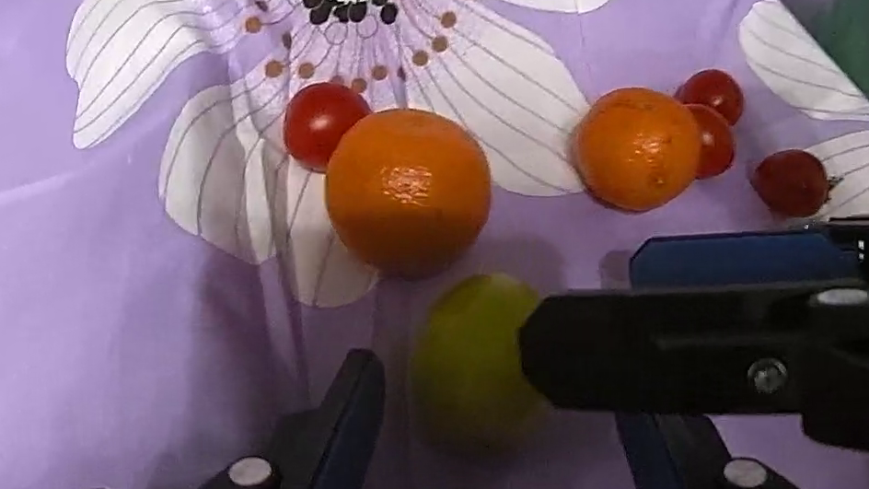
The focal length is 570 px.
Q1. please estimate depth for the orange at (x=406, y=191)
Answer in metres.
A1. 0.136

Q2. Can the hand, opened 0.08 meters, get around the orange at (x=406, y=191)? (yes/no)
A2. yes

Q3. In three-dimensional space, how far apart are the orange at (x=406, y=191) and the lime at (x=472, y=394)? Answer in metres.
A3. 0.051

